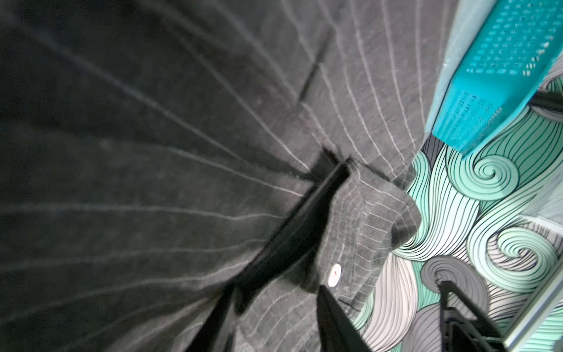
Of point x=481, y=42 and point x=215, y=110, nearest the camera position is point x=215, y=110.
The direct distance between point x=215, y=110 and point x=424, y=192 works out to 81 centimetres.
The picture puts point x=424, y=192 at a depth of 67 centimetres.
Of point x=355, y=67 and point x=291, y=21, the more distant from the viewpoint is point x=355, y=67.
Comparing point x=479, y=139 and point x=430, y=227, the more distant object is point x=430, y=227.
